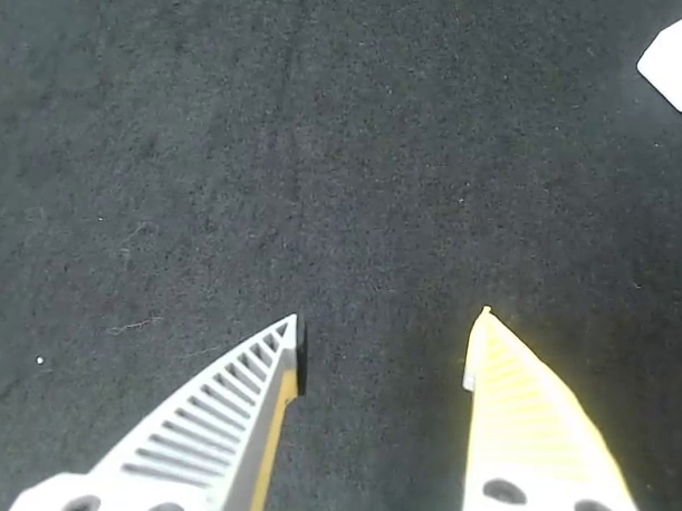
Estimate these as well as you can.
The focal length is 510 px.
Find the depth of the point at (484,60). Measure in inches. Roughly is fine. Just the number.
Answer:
8
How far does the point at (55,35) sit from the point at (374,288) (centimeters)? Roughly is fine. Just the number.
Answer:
19
